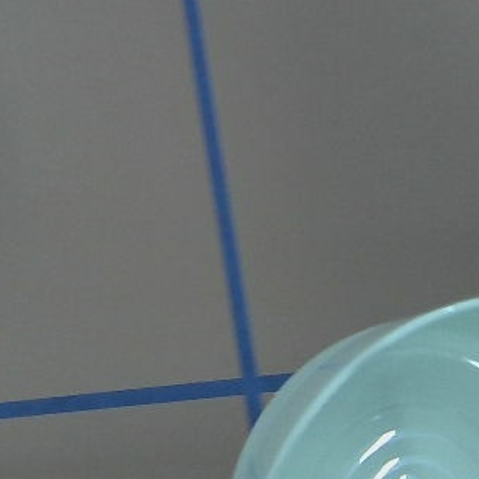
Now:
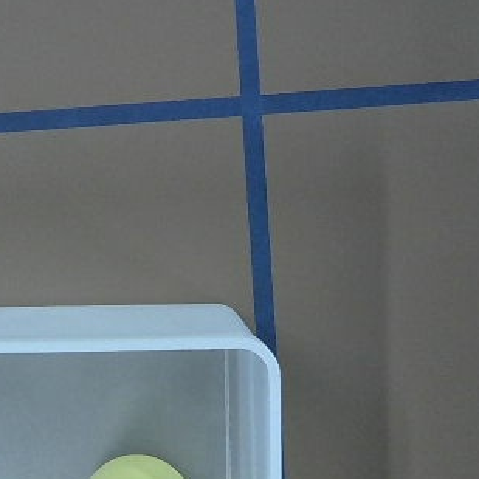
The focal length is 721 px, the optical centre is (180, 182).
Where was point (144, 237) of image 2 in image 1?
out of view
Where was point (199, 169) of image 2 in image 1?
[210, 441]
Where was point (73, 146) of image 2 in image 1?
[106, 424]
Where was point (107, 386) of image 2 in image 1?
out of view
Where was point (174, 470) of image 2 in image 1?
out of view
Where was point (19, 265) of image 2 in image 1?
out of view
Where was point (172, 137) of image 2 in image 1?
[187, 414]
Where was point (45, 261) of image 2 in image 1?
out of view
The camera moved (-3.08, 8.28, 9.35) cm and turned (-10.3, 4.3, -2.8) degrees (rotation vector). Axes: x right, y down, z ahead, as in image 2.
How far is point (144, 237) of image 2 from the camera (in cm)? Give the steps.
Match in image 1: out of view, so can't triangulate
Depth by eye ≈ 36.5 cm
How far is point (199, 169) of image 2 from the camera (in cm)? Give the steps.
Match in image 1: (210, 441)
Lens distortion: small
Without the rotation = (210, 441) rotated by (10.3, -4.3, 2.8) degrees = (147, 302)
Disparity in y = 302 - 169 = 133 px
Pixels from centre = 302 - 182 = 120 px
Depth = (focal length * move down - pixels from centre * move ahead) / disparity = (721 * 8.28 - 120 * 9.35) / 133 = (5969.88 - 1122) / 133 = 4847.88 / 133 = 36.5 cm
